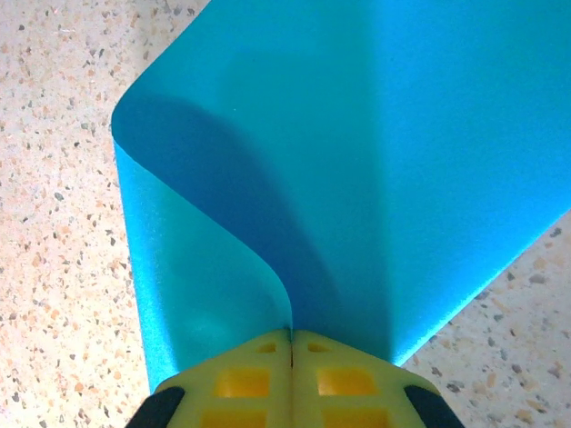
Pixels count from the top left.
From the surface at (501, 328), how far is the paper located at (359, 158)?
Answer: approx. 50 mm
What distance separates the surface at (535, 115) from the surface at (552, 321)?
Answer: approx. 44 mm
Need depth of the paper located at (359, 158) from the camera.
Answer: approx. 88 mm
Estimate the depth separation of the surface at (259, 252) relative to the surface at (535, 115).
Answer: approx. 22 mm
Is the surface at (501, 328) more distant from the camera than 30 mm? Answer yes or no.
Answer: yes
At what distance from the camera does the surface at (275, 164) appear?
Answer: approx. 96 mm
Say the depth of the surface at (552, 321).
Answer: approx. 74 mm
